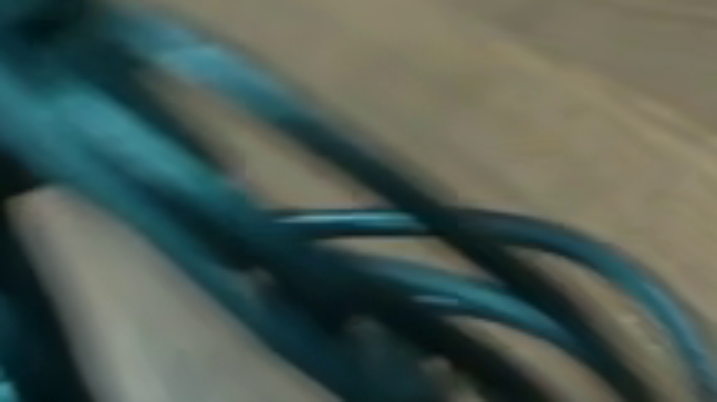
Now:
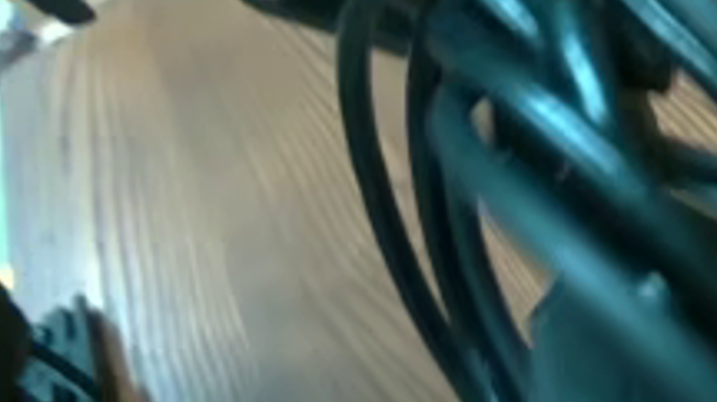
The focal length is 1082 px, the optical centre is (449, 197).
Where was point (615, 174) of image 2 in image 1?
moved
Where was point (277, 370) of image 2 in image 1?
out of view
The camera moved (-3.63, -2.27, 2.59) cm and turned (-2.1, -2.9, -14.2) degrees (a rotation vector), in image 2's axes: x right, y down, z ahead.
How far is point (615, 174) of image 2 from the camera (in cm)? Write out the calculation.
In image 1: it moved, so can't triangulate
Depth by eye ≈ 9.9 cm
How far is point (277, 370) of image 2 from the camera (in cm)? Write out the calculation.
In image 1: out of view, so can't triangulate
Depth by eye ≈ 55.1 cm
